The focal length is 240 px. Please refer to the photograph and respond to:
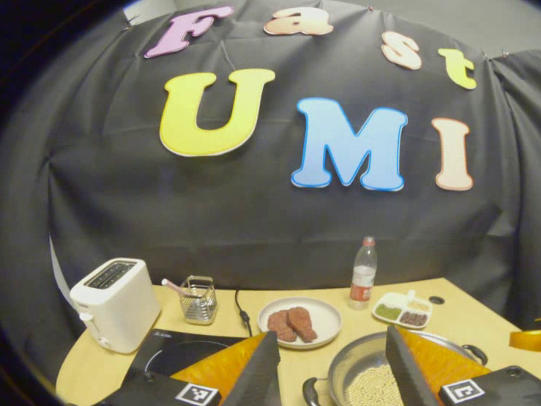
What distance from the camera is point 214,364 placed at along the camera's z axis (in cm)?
9.4

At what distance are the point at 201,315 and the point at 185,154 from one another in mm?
511

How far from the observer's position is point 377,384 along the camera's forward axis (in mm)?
264

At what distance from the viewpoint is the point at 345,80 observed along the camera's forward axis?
641 millimetres

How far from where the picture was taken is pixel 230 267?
723mm

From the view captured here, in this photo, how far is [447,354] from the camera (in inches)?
2.75

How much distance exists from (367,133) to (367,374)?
0.721 m

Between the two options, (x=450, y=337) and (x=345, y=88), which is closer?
(x=450, y=337)

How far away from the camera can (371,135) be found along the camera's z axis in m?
0.651

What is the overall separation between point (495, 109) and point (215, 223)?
4.042 feet

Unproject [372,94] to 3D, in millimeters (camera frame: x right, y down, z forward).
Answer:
(304, -420, 643)

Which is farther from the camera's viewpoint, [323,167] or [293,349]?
[323,167]

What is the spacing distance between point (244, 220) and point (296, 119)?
0.373 m

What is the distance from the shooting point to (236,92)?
652 mm

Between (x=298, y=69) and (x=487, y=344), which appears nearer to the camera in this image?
(x=487, y=344)

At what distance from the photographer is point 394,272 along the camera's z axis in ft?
2.246

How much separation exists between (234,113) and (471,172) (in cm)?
88.2

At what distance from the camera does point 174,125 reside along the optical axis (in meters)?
0.659

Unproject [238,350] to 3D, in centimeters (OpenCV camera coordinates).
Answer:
(-2.5, 9.4, 11.0)

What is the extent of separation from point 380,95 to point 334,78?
166 mm

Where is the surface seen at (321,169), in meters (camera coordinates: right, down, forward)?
(0.148, -0.114, 0.676)
